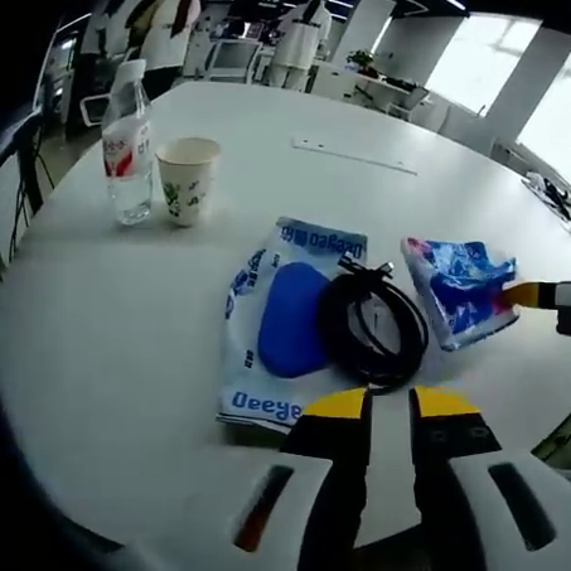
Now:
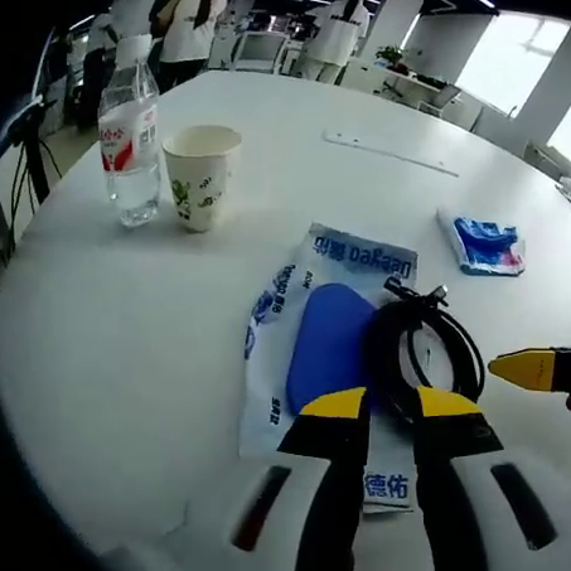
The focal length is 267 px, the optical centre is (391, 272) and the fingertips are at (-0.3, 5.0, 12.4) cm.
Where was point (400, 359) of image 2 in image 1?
[350, 321]
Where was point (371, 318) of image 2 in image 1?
[325, 288]
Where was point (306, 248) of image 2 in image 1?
[275, 237]
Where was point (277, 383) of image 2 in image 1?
[251, 338]
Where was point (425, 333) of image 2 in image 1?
[373, 302]
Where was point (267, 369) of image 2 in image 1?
[243, 329]
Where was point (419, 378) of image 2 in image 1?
[368, 337]
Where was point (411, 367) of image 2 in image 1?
[360, 328]
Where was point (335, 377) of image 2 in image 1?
[297, 334]
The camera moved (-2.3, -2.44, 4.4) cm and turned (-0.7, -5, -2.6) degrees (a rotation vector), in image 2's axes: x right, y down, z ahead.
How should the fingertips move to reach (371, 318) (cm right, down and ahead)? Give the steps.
Same point in image 1: (325, 288)
Lens distortion: small
With the camera's turn undone = (325, 288) rotated by (0.7, 5, 2.6) degrees = (349, 282)
Parallax in y = 282 - 318 = -36 px
Pixels from centre = 282 - 272 = 10 px
Depth = (focal length * move down - pixels from centre * move ahead) / parallax = (267 * (-2.44) - 10 * 4.4) / (-36) = (-651.48 - 44) / (-36) = -695.48 / (-36) = 19.3 cm
Right of the camera = (x - centre x) * depth / focal length = (371 - 391) * 19.3 / 267 = -1.4 cm
Down from the camera = (y - centre y) * depth / focal length = (318 - 272) * 19.3 / 267 = 3.3 cm
From the fingertips = (right, down, depth) - fingertips = (-1.4, 3.3, 19.3) - (-0.3, 5.0, 12.4) = (-1.1, -1.7, 6.9) cm
Between the fingers? no
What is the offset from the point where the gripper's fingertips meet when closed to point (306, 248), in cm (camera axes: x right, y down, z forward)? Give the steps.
Same point in image 1: (275, 237)
Lens distortion: too large to triangulate
Depth by eye ≈ 21.5 cm
Right of the camera ≈ -7.1 cm
Down from the camera ≈ -2.0 cm
From the fingertips = (right, down, depth) - fingertips = (-7.1, -2.0, 21.5) - (-0.3, 5.0, 12.4) = (-6.8, -7.0, 9.1) cm
Between the fingers? no
